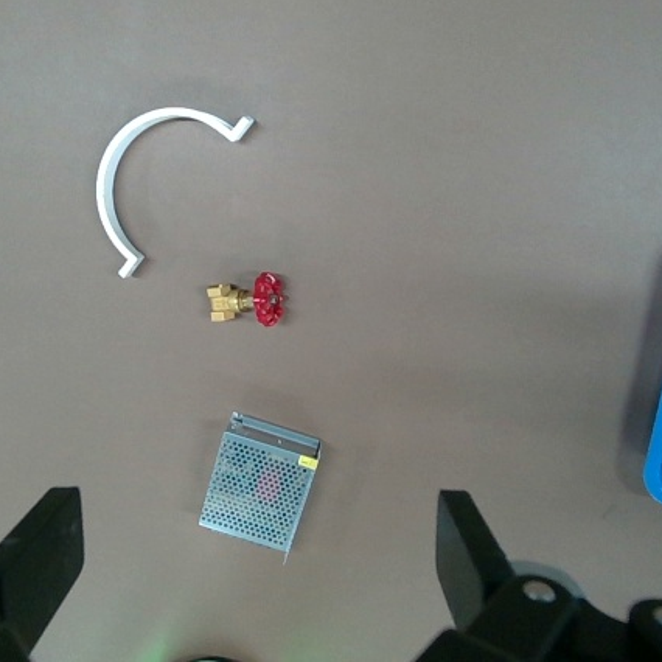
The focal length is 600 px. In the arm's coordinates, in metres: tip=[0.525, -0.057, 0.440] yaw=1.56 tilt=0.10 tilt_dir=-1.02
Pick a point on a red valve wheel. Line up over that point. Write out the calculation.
Red valve wheel: pixel (269, 297)
Going straight down, the gripper lands at: (324, 294)
Offset right in the picture ≈ -0.050 m
Offset up in the picture ≈ 0.004 m
Picture right, in the arm's axes = (cos(yaw), sin(yaw)) = (cos(1.56), sin(1.56)) = (0.011, 1.000)
Picture up, in the arm's axes = (-sin(yaw), cos(yaw)) = (-1.000, 0.011)
Move = offset right · picture right + offset up · picture up = -0.050 · (0.011, 1.000) + 0.004 · (-1.000, 0.011) = (-0.005, -0.050) m
New position = tip + move = (0.525, -0.057) + (-0.005, -0.050) = (0.520, -0.107) m
Distance to move = √((-0.005)² + (-0.050)²) = 0.050 m
Already lined up (within 0.02 m)? 0.050 ≥ 0.02, so no
